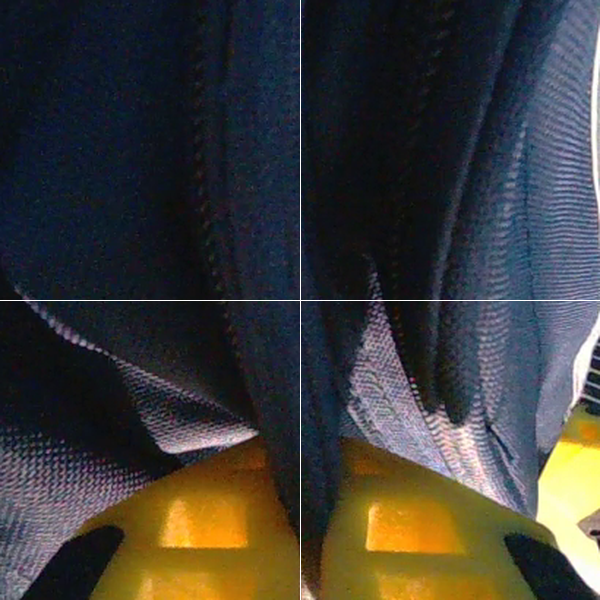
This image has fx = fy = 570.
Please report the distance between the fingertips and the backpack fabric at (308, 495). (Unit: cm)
Approximately 2.0 cm.

